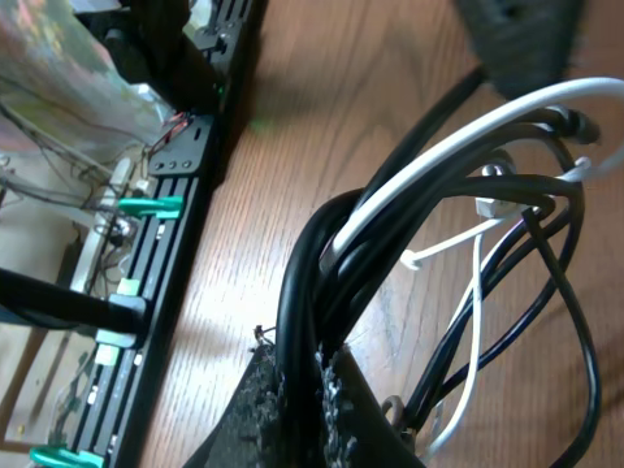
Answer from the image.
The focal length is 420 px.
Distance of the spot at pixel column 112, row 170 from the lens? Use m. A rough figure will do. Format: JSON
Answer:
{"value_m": 1.83}
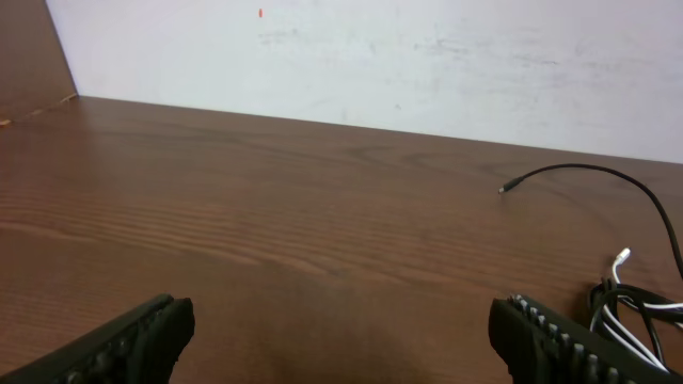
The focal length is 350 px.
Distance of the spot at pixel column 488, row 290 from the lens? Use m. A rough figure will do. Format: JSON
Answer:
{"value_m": 0.32}
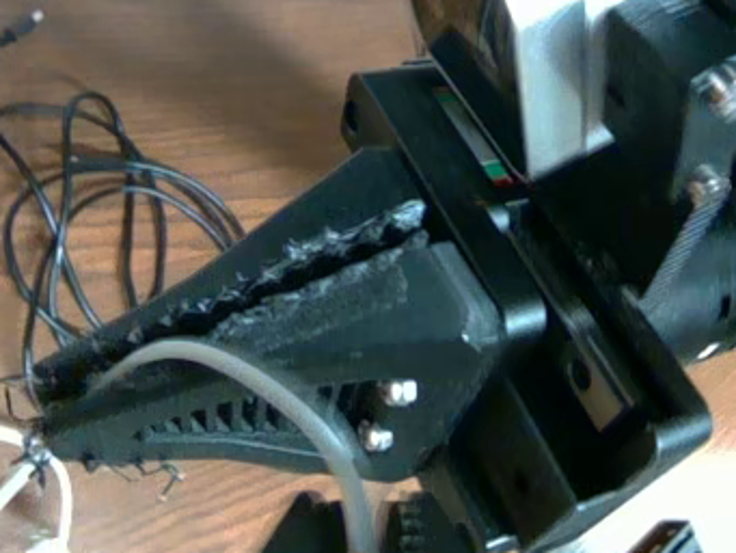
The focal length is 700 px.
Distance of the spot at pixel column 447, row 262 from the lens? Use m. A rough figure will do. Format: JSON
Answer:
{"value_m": 0.13}
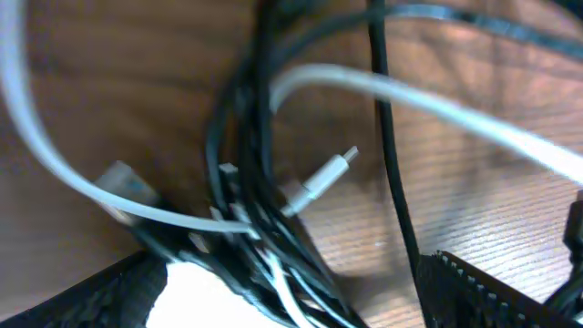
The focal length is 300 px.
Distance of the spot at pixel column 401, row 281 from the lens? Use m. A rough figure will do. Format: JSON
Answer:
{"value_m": 0.14}
